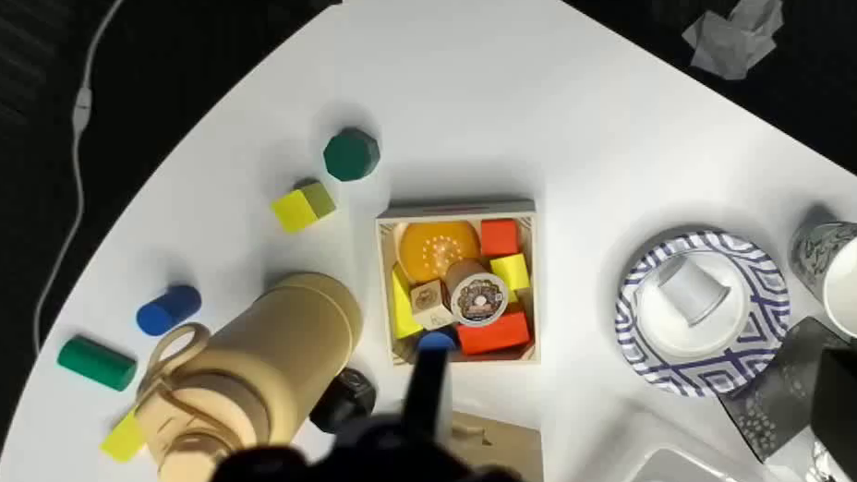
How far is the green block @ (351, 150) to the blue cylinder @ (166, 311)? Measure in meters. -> 0.214 m
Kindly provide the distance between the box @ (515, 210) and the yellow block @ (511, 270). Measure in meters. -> 0.053 m
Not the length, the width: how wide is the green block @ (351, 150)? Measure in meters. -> 0.041 m
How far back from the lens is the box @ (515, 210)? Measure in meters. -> 0.572 m
